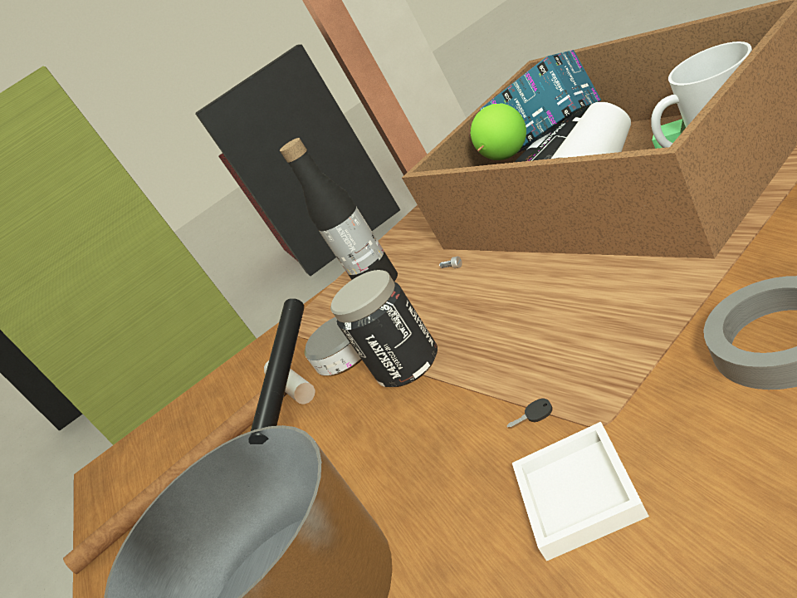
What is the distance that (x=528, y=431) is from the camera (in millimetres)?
651

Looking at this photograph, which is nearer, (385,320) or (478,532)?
(478,532)

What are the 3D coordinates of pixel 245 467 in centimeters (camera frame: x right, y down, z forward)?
(-14.0, 15.4, 67.5)

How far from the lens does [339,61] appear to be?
8.626ft

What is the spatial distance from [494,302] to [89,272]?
1806mm

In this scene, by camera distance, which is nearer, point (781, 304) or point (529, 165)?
point (781, 304)

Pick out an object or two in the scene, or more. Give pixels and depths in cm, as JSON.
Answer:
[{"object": "tray", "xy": [577, 492], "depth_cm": 56.5}, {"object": "bolt", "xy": [452, 262], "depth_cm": 95.0}]

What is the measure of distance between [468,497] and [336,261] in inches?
102.23

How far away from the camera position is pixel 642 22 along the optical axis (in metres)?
3.621

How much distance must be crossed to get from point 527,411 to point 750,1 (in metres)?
3.141

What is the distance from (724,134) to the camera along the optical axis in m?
0.700

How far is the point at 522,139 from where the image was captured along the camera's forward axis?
93.2cm

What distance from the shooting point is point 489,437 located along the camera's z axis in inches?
26.40

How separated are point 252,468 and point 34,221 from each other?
183.5 cm

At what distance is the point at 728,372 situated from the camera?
57.4cm

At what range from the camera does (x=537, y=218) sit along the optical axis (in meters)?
0.843

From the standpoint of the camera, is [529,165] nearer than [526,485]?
No

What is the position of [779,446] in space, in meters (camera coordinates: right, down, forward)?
(0.264, 0.102, 0.511)
